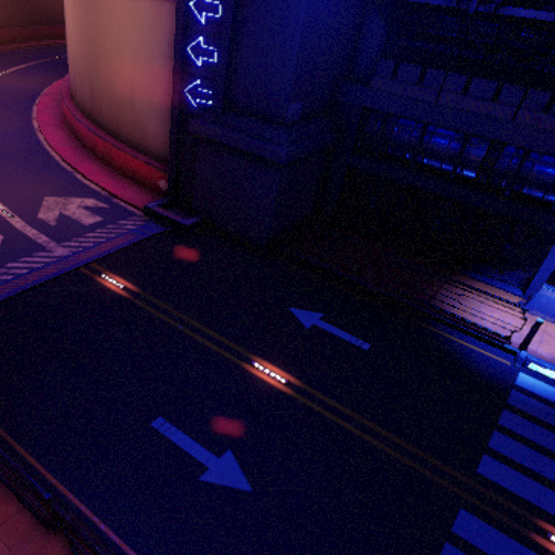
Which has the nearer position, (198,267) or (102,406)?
(102,406)

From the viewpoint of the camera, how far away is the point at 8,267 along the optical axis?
15.9 meters

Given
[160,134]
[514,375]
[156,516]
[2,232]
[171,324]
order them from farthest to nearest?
[160,134], [2,232], [514,375], [171,324], [156,516]

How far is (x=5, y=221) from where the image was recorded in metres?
18.5

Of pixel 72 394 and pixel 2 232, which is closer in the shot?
pixel 72 394

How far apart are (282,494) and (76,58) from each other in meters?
25.8

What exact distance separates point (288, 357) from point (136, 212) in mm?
10609

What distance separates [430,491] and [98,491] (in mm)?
7516

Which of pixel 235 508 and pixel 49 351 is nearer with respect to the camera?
pixel 235 508

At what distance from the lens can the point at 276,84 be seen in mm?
17768

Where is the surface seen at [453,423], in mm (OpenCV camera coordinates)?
(4608, 3959, 13554)

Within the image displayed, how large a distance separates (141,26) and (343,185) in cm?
1080

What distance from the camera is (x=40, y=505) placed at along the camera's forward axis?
8217mm

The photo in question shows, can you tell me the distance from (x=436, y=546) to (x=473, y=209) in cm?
1326

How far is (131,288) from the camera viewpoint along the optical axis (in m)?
16.1

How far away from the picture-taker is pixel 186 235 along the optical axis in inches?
790

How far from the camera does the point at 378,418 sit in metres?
13.1

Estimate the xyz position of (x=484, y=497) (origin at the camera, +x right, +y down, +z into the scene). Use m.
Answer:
(4.68, 5.13, 11.60)

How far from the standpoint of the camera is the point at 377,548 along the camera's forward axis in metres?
9.88

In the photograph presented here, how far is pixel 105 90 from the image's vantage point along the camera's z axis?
2418 centimetres

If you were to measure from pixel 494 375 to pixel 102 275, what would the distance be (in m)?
13.0

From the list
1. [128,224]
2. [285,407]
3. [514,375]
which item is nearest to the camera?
[285,407]

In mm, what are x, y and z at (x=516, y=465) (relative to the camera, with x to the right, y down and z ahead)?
(5805, 4730, 12680)
